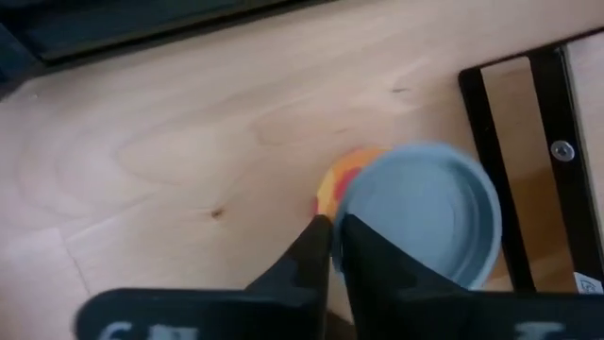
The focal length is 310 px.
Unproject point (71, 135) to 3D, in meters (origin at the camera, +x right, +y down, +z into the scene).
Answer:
(-0.082, -0.013, 0.106)

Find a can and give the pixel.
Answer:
(426,222)

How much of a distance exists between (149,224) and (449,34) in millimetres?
143

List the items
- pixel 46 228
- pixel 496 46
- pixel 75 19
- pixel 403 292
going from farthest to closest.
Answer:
pixel 496 46, pixel 46 228, pixel 75 19, pixel 403 292

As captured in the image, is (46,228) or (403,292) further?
(46,228)

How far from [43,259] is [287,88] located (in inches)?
4.29

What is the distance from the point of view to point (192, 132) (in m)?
0.114

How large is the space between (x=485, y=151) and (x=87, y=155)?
162 millimetres

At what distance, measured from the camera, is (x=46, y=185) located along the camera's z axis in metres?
0.106

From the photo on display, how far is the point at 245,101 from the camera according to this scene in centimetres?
11.5

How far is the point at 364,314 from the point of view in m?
0.076

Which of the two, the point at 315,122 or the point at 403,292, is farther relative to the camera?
the point at 315,122

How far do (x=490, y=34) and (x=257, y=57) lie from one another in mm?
100

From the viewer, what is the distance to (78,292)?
0.372ft

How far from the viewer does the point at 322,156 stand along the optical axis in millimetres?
124

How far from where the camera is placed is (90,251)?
112mm

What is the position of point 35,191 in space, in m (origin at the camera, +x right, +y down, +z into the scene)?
(-0.094, 0.006, 0.106)

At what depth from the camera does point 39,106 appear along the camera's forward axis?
10.3 cm
